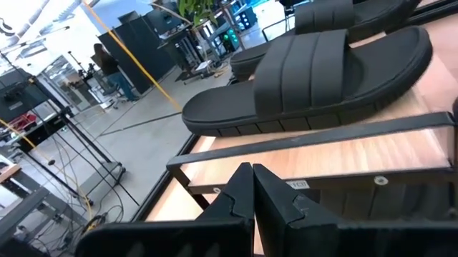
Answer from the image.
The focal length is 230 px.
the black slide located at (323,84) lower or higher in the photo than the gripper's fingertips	higher
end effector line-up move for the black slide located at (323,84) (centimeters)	right 6.2, up 2.8
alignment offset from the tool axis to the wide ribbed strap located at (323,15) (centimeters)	right 11.0, up 9.5
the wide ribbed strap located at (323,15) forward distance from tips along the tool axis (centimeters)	23.6
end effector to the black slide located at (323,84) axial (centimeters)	8.6
